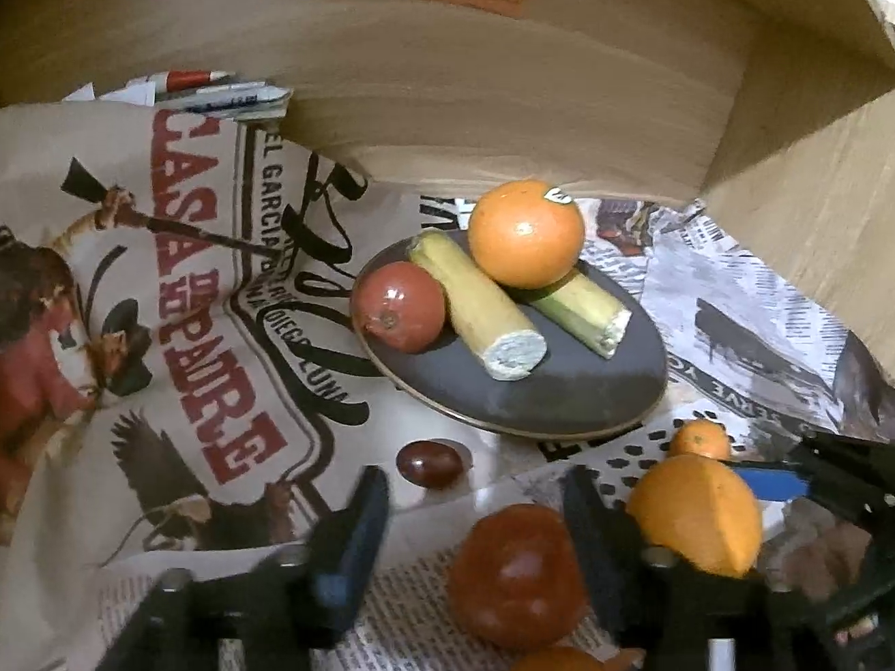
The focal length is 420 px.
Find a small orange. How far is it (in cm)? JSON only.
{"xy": [528, 232], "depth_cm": 20.6}
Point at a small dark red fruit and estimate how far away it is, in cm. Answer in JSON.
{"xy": [399, 303], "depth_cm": 19.6}
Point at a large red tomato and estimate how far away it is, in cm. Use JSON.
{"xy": [516, 592], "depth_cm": 10.9}
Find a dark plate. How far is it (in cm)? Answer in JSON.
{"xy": [577, 395], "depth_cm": 22.4}
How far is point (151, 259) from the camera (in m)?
0.174
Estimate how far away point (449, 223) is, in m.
0.363
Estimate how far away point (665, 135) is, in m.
0.394
